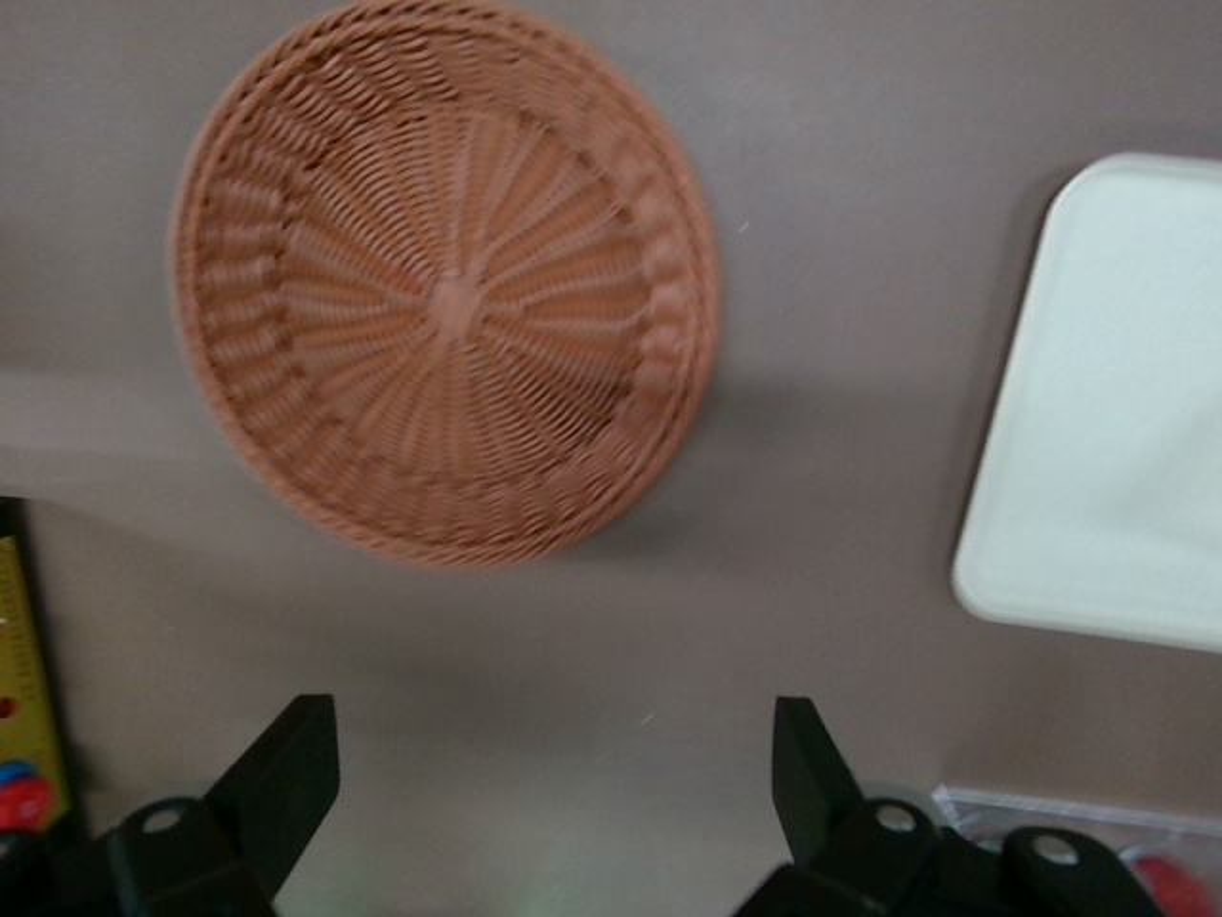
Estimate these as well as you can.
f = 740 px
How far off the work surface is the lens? Approx. 44.0 cm
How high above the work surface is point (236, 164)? Approx. 4.5 cm
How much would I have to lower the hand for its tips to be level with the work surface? Approx. 30.2 cm
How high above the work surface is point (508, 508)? Approx. 3.3 cm
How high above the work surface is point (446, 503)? Approx. 2.8 cm
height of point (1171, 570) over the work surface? Approx. 0.0 cm
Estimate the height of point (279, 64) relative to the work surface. Approx. 5.3 cm
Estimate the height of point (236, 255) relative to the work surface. Approx. 3.3 cm
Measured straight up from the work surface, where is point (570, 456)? Approx. 1.6 cm
